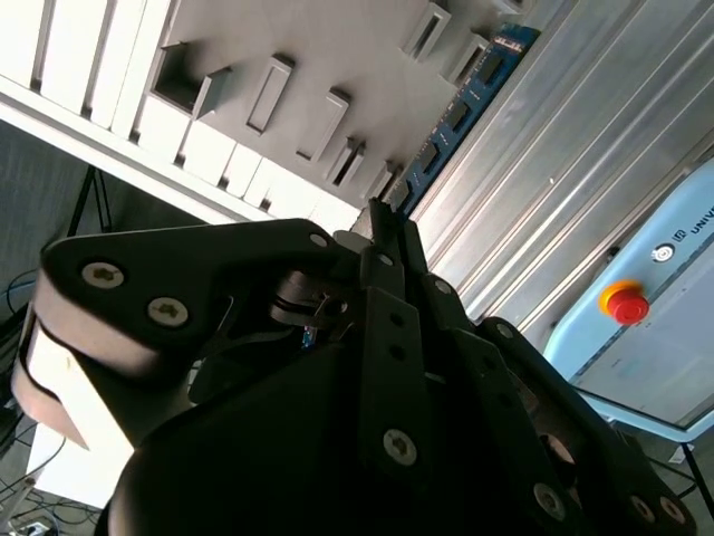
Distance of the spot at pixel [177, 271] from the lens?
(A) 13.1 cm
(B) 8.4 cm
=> B
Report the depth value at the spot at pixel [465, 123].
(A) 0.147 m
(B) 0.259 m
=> A
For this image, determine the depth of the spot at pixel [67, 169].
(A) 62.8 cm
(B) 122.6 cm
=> B
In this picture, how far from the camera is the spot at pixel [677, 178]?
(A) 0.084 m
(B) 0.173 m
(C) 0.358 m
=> C
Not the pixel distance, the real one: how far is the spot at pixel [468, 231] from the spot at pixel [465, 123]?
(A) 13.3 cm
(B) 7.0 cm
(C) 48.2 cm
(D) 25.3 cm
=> D
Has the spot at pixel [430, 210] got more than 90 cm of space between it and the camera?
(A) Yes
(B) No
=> B
